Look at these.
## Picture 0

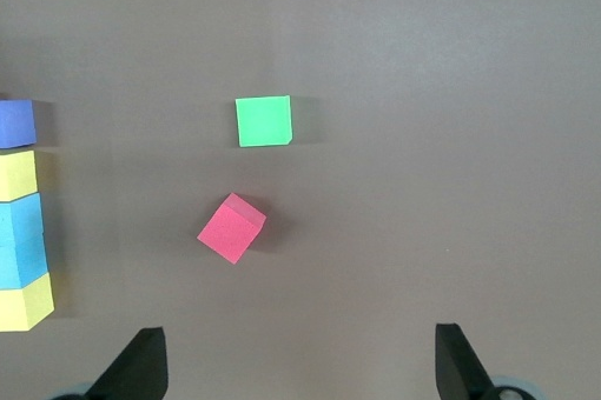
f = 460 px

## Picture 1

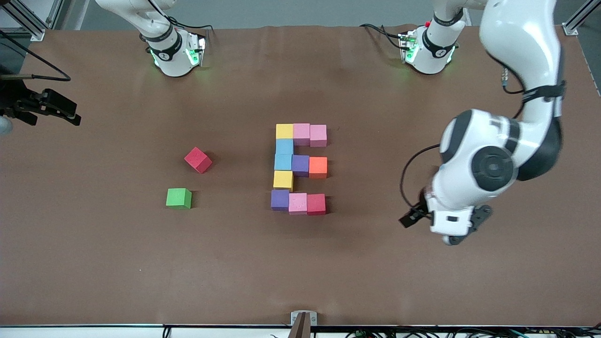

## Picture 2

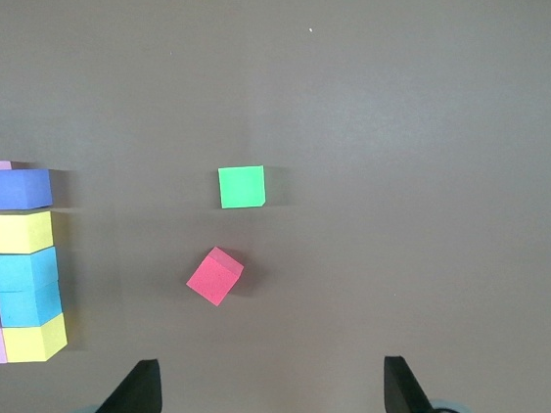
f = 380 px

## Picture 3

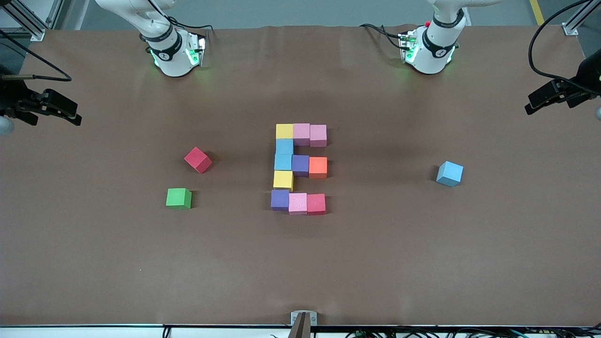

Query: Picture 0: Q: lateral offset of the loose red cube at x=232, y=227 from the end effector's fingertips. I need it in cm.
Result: left 11.4
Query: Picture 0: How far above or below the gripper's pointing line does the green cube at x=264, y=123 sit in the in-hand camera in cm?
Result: up 6.8
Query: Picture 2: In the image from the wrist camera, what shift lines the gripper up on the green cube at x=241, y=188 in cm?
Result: left 7.0 / up 7.0
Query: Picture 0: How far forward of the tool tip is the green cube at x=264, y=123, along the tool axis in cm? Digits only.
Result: 41.4
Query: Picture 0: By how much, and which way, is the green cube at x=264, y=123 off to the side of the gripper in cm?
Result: left 6.8
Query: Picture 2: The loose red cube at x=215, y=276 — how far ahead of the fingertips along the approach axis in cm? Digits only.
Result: 41.8
